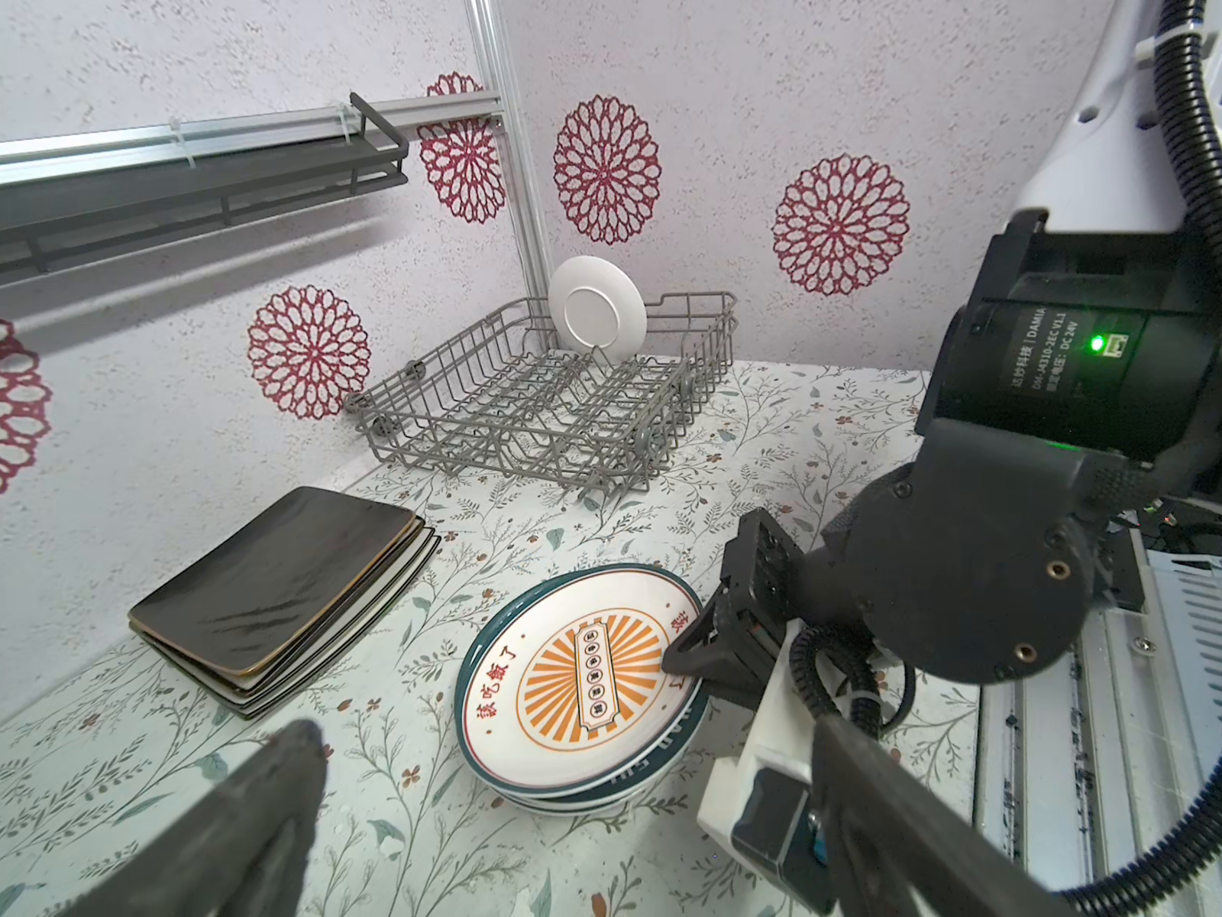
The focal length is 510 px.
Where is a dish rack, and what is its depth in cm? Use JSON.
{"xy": [503, 403], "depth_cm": 83.6}
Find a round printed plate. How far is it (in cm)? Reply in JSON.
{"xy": [569, 704], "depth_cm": 36.1}
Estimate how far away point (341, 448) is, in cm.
76.9
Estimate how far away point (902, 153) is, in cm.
62.7
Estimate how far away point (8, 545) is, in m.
0.502
